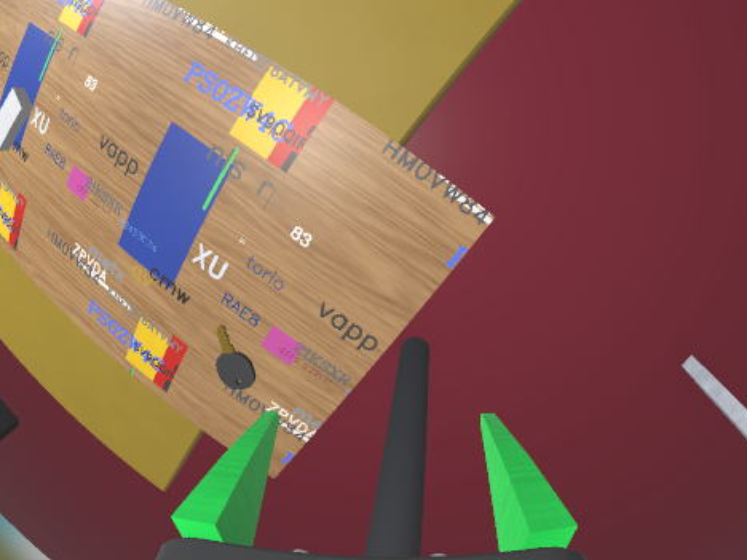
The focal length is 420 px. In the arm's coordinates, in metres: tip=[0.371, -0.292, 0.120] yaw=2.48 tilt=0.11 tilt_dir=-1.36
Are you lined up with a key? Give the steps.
Key: pixel (233, 364)
Going straight down, the gripper lands at: (396, 330)
Gap right in the image ≈ -0.108 m
Gap up in the image ≈ -0.029 m
Image right, in the arm's axes = (cos(yaw), sin(yaw)) = (cos(2.48), sin(2.48)) = (-0.789, 0.614)
Image up, in the arm's axes = (-sin(yaw), cos(yaw)) = (-0.614, -0.789)
Move = gap right × image right + gap up × image up = -0.108 × (-0.789, 0.614) + (-0.029) × (-0.614, -0.789) = (0.103, -0.043) m
New position = tip + move = (0.371, -0.292) + (0.103, -0.043) = (0.474, -0.335) m
Distance to move = √(0.103² + (-0.043)²) = 0.112 m
Lined up (within 0.02 m)? 0.112 ≥ 0.02, so no
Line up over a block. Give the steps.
Block: pixel (10, 118)
Going straight down, the gripper lands at: (396, 330)
Gap right in the image ≈ -0.298 m
Gap up in the image ≈ 0.160 m
Image right, in the arm's axes = (cos(yaw), sin(yaw)) = (cos(2.48), sin(2.48)) = (-0.789, 0.614)
Image up, in the arm's axes = (-sin(yaw), cos(yaw)) = (-0.614, -0.789)
Move = gap right × image right + gap up × image up = -0.298 × (-0.789, 0.614) + 0.160 × (-0.614, -0.789) = (0.137, -0.309) m
New position = tip + move = (0.371, -0.292) + (0.137, -0.309) = (0.508, -0.601) m
Distance to move = √(0.137² + (-0.309)²) = 0.338 m
Lined up before moving (within 0.02 m)? 0.338 ≥ 0.02, so no
